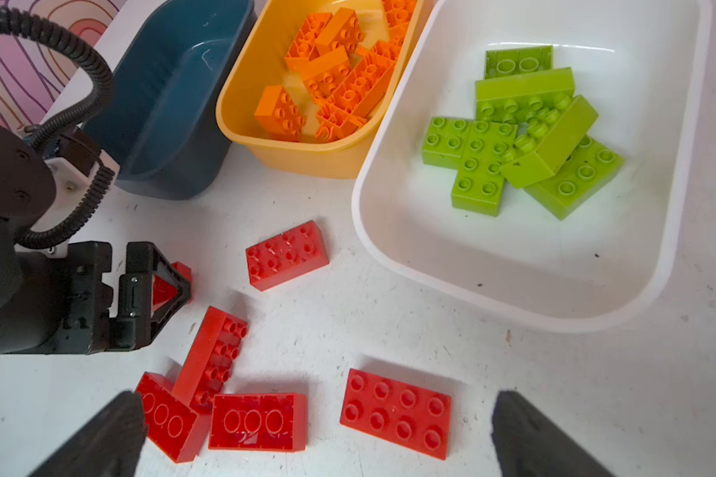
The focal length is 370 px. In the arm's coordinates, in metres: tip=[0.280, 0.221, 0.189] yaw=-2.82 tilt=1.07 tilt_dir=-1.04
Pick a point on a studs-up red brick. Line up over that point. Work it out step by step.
Studs-up red brick: at (391, 410)
Spot straight below the gripper: (404, 431)
Offset right in the picture ≈ -0.007 m
Offset up in the picture ≈ 0.011 m
Picture right, in the arm's axes = (cos(yaw), sin(yaw)) = (cos(-2.82), sin(-2.82)) = (-0.949, -0.316)
Picture up, in the arm's axes = (-sin(yaw), cos(yaw)) = (0.316, -0.949)
Move = offset right × picture right + offset up × picture up = -0.007 × (-0.949, -0.316) + 0.011 × (0.316, -0.949) = (0.010, -0.008) m
Target = tip + move = (0.280, 0.221) + (0.010, -0.008) = (0.290, 0.213) m
Distance to move = √(0.010² + (-0.008)²) = 0.013 m
Already lined up (within 0.02 m)? 0.013 < 0.02, so yes
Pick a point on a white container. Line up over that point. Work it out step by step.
White container: at (569, 275)
Spot straight below the gripper: (404, 431)
Offset right in the picture ≈ 0.114 m
Offset up in the picture ≈ 0.078 m
Picture right, in the arm's axes = (cos(yaw), sin(yaw)) = (cos(-2.82), sin(-2.82)) = (-0.949, -0.316)
Picture up, in the arm's axes = (-sin(yaw), cos(yaw)) = (0.316, -0.949)
Move = offset right × picture right + offset up × picture up = 0.114 × (-0.949, -0.316) + 0.078 × (0.316, -0.949) = (-0.084, -0.110) m
Target = tip + move = (0.280, 0.221) + (-0.084, -0.110) = (0.196, 0.111) m
Distance to move = √((-0.084)² + (-0.110)²) = 0.138 m
Already lined up (within 0.02 m)? 0.138 ≥ 0.02, so no
